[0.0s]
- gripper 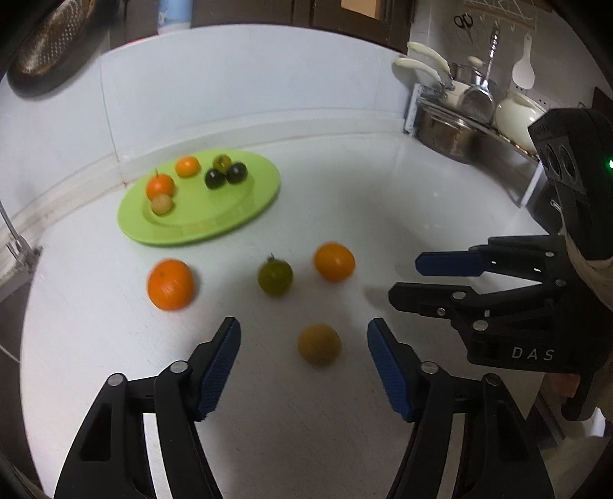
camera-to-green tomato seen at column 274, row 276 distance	17.4 centimeters
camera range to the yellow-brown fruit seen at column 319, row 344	14.1 centimeters
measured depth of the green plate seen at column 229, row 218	22.8 centimeters
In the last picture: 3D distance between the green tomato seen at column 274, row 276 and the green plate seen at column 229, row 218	9.4 centimeters
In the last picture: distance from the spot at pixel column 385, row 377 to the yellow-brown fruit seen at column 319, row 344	6.3 centimeters
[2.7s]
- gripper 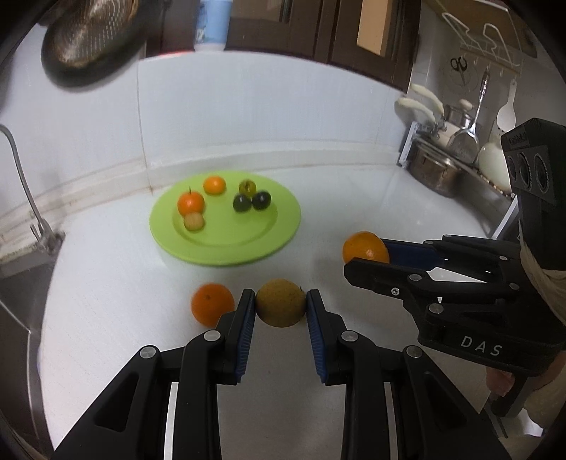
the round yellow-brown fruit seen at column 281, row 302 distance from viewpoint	10.8 centimeters
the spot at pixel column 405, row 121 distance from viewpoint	52.8 centimeters
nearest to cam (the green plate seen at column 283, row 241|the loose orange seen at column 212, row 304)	the loose orange
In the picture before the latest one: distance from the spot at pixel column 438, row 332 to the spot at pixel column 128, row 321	26.3 centimeters
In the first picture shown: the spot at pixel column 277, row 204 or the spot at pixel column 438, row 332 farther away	the spot at pixel column 277, row 204
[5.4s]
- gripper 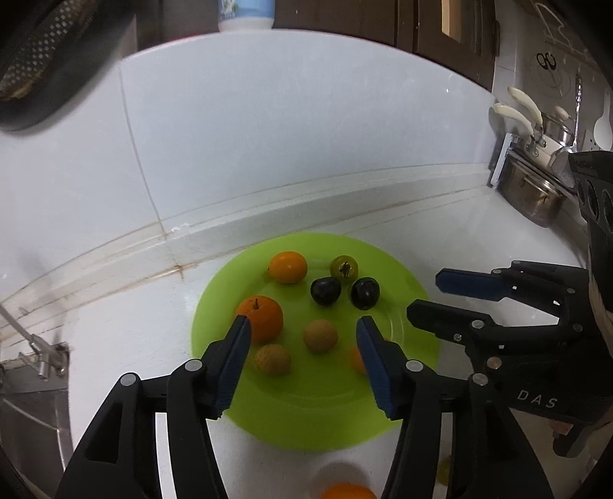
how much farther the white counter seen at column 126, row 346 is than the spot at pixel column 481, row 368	10.5 centimeters
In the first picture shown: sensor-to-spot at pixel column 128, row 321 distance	15.5 centimeters
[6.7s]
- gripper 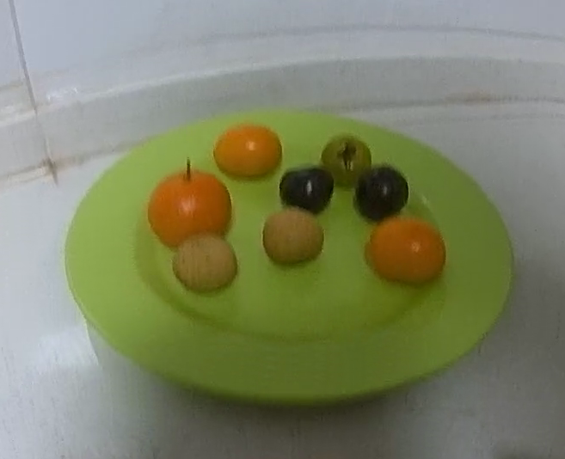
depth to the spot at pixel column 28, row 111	31.0 centimeters
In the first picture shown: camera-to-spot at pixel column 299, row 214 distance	26.1 centimeters
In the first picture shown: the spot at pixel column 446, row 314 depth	10.3 centimeters
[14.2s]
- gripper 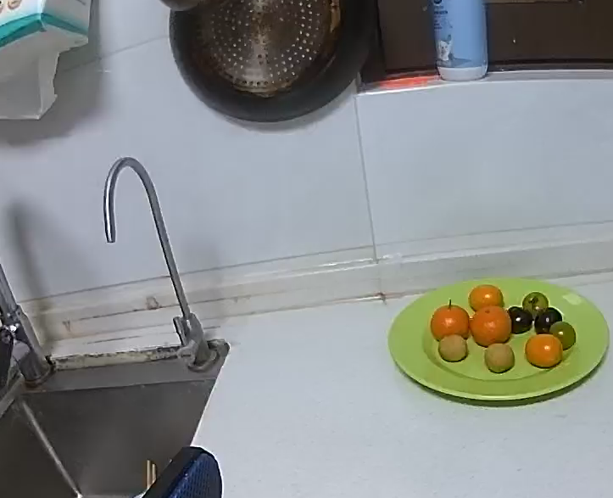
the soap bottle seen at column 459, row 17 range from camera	51.4 centimeters
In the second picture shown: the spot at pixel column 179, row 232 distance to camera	26.6 centimeters
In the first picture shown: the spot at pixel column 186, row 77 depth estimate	25.6 centimeters
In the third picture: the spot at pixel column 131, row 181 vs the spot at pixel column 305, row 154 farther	the spot at pixel column 305, row 154
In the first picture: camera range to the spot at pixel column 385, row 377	8.3 centimeters
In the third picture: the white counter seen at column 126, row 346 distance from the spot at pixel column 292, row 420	18.1 centimeters
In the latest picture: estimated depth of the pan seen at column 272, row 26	50.1 centimeters
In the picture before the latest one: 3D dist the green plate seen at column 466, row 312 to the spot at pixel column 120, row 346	14.3 centimeters
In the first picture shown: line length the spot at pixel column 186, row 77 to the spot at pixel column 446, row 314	44.0 centimeters
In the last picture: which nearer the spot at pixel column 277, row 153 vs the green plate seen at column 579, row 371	the green plate seen at column 579, row 371
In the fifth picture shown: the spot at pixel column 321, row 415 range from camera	44.9 centimeters
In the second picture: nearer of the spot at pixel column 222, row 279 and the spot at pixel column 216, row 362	the spot at pixel column 216, row 362
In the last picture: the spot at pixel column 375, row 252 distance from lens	62.7 centimeters
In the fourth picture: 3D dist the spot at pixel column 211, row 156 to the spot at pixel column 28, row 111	12.6 centimeters
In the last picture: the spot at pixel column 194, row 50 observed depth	52.5 centimeters
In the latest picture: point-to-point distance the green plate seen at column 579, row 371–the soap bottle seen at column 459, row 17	38.9 centimeters
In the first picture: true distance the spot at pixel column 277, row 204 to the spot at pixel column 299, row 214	3.2 centimeters
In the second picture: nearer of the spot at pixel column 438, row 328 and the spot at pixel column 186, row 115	the spot at pixel column 438, row 328
